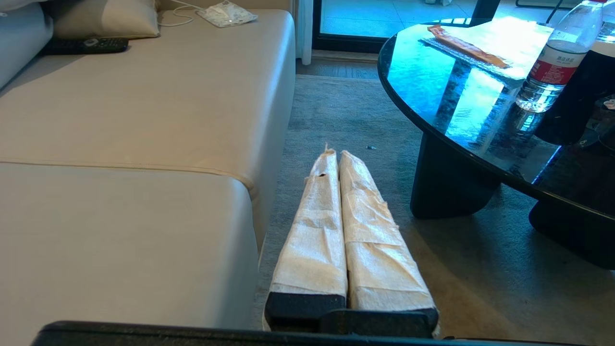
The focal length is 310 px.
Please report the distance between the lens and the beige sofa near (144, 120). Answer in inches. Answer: 22.1 in
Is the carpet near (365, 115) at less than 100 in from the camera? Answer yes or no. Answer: Yes
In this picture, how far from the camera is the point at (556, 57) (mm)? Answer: 538 mm
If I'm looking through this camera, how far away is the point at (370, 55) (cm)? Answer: 183.6 cm
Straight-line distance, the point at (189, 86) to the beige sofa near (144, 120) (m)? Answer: 0.131 m
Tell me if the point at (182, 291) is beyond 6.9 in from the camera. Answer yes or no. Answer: Yes
